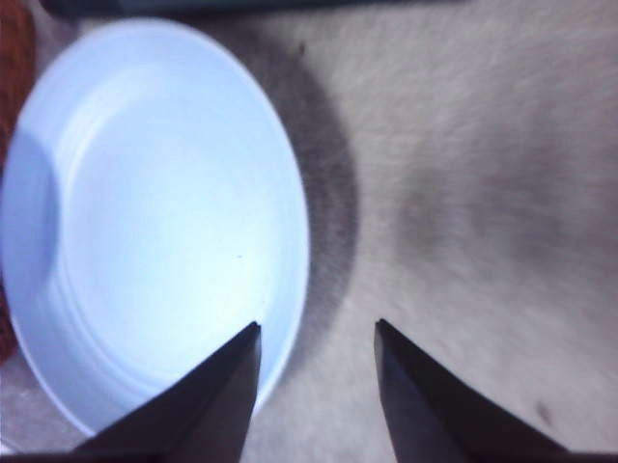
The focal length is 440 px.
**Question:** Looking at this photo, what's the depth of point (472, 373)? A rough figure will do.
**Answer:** 0.16 m.

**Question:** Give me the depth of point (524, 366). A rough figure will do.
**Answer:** 0.15 m from the camera.

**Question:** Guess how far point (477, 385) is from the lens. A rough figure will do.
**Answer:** Close to 0.16 m.

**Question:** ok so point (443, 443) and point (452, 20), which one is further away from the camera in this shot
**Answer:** Point (452, 20), by depth.

